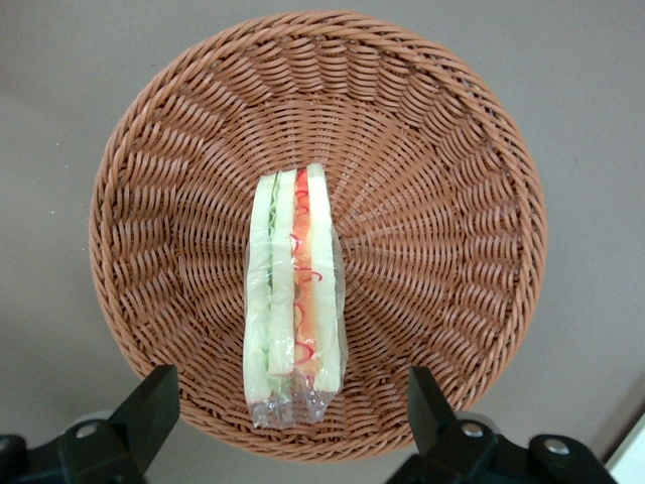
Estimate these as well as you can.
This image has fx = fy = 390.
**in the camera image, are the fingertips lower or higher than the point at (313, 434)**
The fingertips are higher in the camera image.

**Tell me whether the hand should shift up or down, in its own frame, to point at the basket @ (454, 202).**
In the gripper's own frame, pointing straight at the basket @ (454, 202) requires the gripper to move up.

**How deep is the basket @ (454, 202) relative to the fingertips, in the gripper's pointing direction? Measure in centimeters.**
Around 13.2 centimetres to go.

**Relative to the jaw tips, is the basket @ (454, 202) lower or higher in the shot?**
In the shot, the basket @ (454, 202) appears higher than the jaw tips.

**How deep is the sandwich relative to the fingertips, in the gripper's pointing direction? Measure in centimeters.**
Around 4.4 centimetres to go.

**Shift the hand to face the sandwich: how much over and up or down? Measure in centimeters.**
The move is 0.4 centimetres left and 1.6 centimetres up.

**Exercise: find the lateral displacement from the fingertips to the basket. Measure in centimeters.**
Roughly 10.6 centimetres right.

